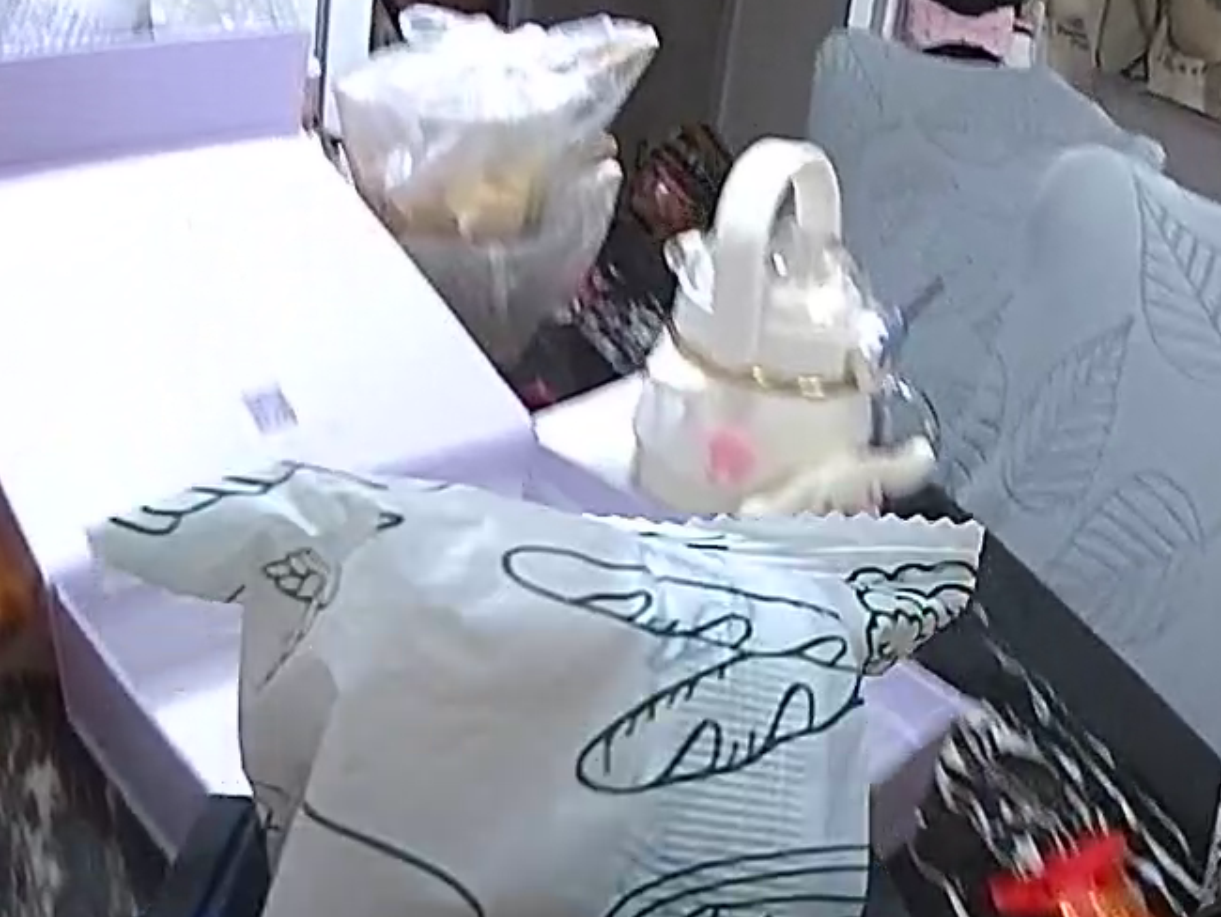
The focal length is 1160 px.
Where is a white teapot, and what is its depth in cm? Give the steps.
Location: (757, 408)
Edge pixels: (645, 374), (870, 304)
Size in pixels = √((870 − 645)² + (374 − 304)²) = 236 px
Physical size ≈ 9.1 cm
Distance from the camera = focal length × physical size / size in pixels = 1160 × 9.1 / 236 = 44.7 cm
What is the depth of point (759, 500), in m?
0.422
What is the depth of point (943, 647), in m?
0.495
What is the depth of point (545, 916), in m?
0.078
